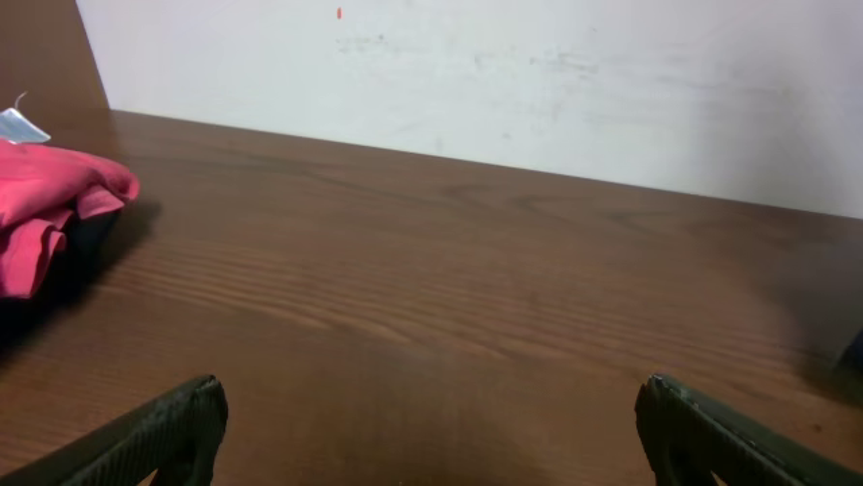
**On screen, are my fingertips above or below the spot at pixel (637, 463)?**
above

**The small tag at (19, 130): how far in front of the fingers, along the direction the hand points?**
approximately 27.9 cm

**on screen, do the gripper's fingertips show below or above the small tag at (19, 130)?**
below

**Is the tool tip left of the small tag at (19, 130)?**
no

